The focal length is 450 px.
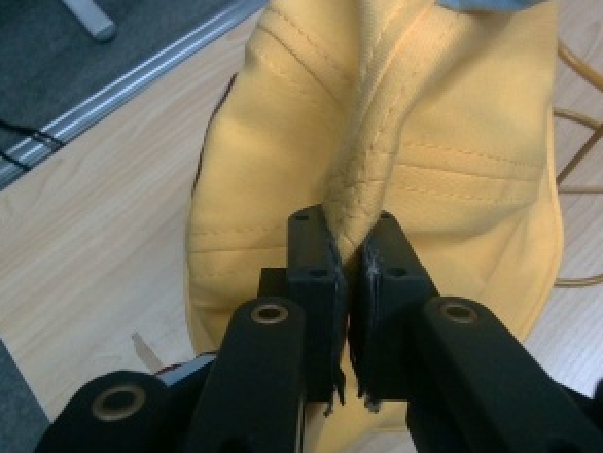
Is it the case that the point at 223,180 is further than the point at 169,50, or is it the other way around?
the point at 169,50

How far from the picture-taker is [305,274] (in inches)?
3.20

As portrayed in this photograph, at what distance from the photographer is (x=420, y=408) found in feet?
0.25

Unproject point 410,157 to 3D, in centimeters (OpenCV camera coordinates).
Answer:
(2.8, -1.8, 11.7)

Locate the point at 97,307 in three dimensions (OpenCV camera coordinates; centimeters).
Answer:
(-16.0, 6.4, 34.8)

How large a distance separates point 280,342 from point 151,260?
0.32 m

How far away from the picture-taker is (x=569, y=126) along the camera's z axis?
385 millimetres

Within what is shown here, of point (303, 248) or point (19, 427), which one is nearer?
point (303, 248)

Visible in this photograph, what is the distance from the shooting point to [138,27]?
1.31m

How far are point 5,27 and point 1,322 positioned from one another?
137.5 cm

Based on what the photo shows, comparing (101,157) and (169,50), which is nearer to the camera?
(101,157)

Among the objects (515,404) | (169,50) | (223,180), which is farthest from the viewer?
(169,50)

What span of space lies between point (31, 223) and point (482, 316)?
0.41 m

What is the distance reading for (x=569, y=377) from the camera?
306 millimetres

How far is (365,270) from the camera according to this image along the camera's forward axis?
0.09 meters

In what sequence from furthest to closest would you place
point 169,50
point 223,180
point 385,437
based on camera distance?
point 169,50 > point 385,437 > point 223,180

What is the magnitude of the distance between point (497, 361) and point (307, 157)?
0.09 metres

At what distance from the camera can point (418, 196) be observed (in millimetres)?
121

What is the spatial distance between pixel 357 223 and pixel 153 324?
0.935 ft

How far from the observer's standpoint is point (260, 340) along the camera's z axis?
6.7 cm

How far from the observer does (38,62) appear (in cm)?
128.0

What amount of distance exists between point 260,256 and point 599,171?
34.5 centimetres

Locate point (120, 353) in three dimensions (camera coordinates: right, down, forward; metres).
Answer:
(-0.136, 0.095, 0.333)
